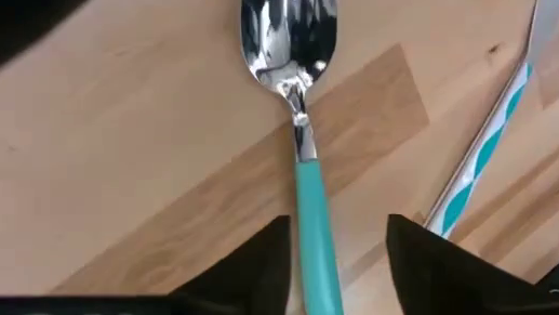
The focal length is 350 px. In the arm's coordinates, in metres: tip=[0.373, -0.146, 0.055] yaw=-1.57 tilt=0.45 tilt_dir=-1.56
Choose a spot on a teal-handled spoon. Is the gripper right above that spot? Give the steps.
Teal-handled spoon: pixel (308, 188)
Going straight down, the gripper lands at: (280, 174)
Offset right in the picture ≈ 0.009 m
Offset up in the picture ≈ -0.004 m
Picture right, in the arm's axes = (cos(yaw), sin(yaw)) = (cos(-1.57), sin(-1.57)) = (0.001, -1.000)
Picture up, in the arm's axes = (-sin(yaw), cos(yaw)) = (1.000, 0.001)
Move = offset right × picture right + offset up × picture up = 0.009 × (0.001, -1.000) + (-0.004) × (1.000, 0.001) = (-0.004, -0.009) m
New position = tip + move = (0.373, -0.146) + (-0.004, -0.009) = (0.369, -0.155) m
Length of the move = √((-0.004)² + (-0.009)²) = 0.010 m
Lined up (within 0.02 m)? 0.010 < 0.02, so yes
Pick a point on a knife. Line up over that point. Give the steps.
Knife: pixel (492, 144)
Going straight down, the gripper lands at: (280, 174)
Offset right in the picture ≈ 0.119 m
Offset up in the picture ≈ 0.004 m
Picture right, in the arm's axes = (cos(yaw), sin(yaw)) = (cos(-1.57), sin(-1.57)) = (0.001, -1.000)
Picture up, in the arm's axes = (-sin(yaw), cos(yaw)) = (1.000, 0.001)
Move = offset right × picture right + offset up × picture up = 0.119 × (0.001, -1.000) + 0.004 × (1.000, 0.001) = (0.004, -0.119) m
New position = tip + move = (0.373, -0.146) + (0.004, -0.119) = (0.377, -0.265) m
Length of the move = √(0.004² + (-0.119)²) = 0.119 m
Already lined up (within 0.02 m)? 0.119 ≥ 0.02, so no
